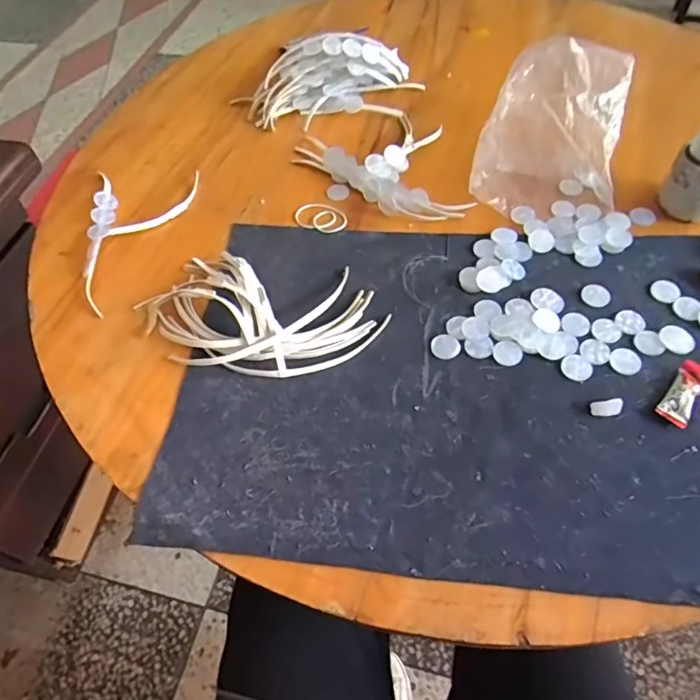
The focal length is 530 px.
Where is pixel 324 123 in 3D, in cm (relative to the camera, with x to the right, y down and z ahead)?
(-3.3, -28.9, 67.1)

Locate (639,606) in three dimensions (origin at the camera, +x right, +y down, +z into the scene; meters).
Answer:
(0.196, 0.173, 0.357)

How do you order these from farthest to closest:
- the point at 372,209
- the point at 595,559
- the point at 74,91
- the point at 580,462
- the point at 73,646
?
1. the point at 74,91
2. the point at 73,646
3. the point at 372,209
4. the point at 580,462
5. the point at 595,559

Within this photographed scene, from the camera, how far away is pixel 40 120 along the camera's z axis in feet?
6.404

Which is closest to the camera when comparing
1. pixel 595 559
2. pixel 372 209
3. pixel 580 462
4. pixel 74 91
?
pixel 595 559

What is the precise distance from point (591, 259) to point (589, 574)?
11.75 inches

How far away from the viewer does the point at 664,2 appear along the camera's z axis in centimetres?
201.3

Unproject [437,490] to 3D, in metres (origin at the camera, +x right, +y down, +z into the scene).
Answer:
(0.068, 0.109, 0.409)

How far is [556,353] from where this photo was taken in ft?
1.525

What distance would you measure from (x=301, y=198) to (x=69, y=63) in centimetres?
224.3

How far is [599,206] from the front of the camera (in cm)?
55.0

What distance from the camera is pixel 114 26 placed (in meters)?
2.355

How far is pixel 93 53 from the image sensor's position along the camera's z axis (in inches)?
89.14

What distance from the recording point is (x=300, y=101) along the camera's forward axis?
2.239 feet

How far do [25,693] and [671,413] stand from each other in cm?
114.6

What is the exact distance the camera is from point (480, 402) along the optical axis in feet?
1.469

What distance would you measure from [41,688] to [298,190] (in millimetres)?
1002

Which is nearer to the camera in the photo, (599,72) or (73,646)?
(599,72)

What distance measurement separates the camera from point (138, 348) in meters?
0.498

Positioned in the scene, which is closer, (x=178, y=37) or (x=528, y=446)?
(x=528, y=446)

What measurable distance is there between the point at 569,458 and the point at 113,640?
3.163 feet

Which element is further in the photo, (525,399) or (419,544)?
(525,399)

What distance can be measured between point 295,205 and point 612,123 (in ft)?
1.173
